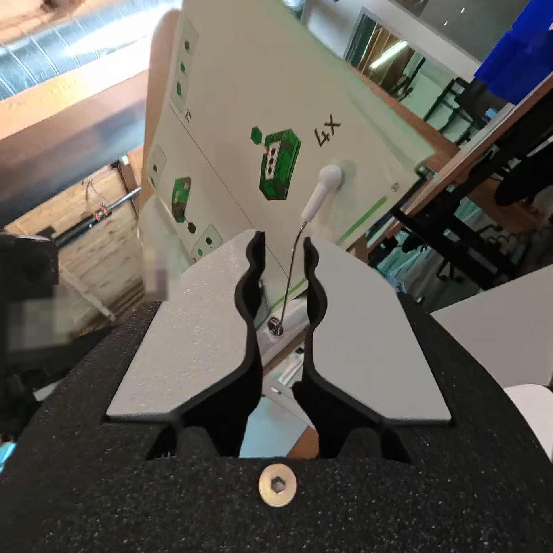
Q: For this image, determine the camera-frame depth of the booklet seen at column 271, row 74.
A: 15.3 cm
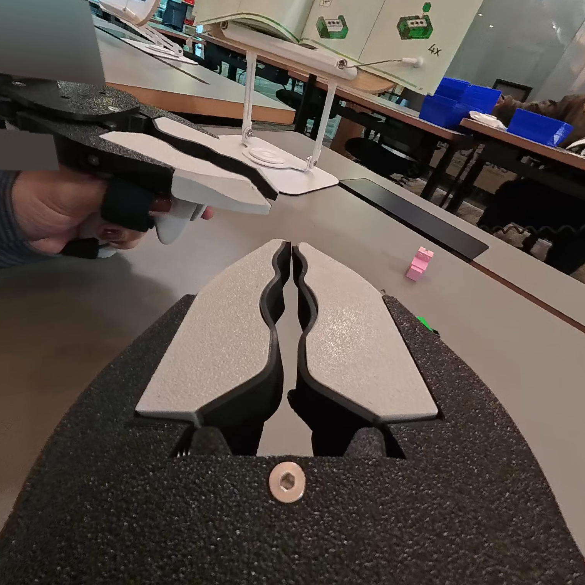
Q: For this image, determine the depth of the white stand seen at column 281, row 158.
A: 50.8 cm
